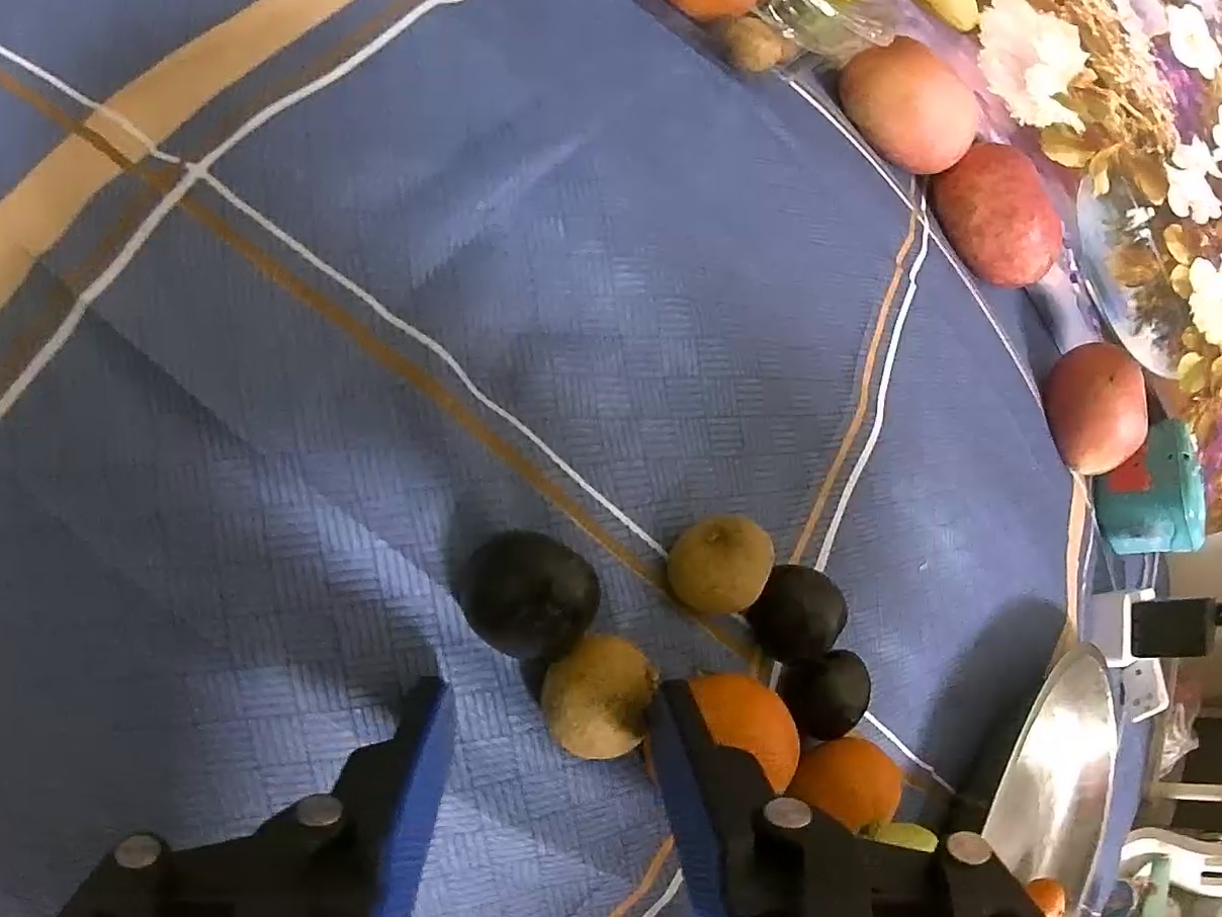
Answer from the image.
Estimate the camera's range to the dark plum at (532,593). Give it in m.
About 0.117 meters.

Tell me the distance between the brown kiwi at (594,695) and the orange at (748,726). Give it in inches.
They're about 1.4 inches apart.

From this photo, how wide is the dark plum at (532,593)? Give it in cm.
2.8 centimeters wide.

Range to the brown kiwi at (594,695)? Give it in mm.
121 millimeters from the camera.

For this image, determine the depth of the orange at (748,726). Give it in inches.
Somewhere near 4.9 inches.

